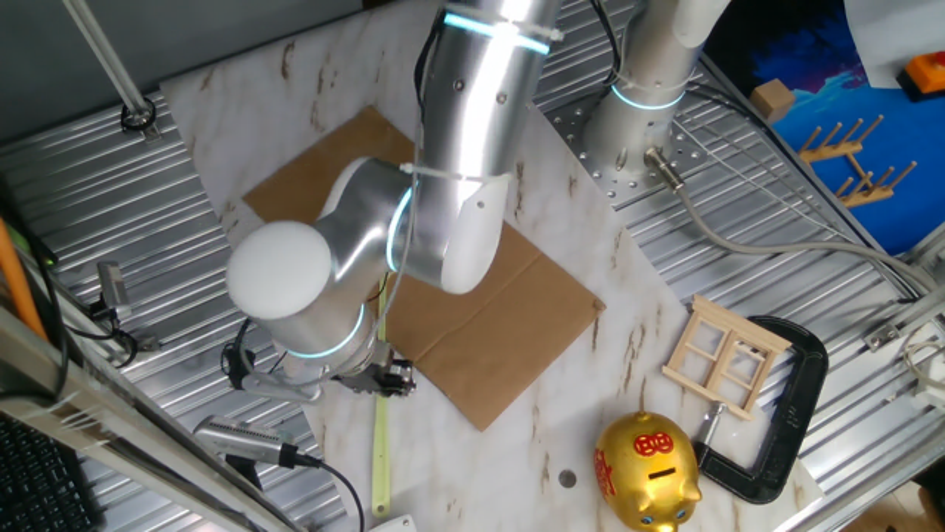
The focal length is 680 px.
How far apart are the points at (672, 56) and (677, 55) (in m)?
0.006
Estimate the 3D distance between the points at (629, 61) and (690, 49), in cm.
8.9
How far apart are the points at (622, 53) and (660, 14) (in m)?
0.111
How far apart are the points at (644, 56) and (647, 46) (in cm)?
1.8
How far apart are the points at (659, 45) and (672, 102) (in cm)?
13.6
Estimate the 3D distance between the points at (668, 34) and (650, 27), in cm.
2.8
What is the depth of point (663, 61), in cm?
99.0
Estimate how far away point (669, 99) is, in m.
1.069
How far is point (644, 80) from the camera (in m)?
1.031
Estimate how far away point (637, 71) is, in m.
1.025
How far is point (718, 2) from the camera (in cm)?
91.0
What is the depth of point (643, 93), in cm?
105.3
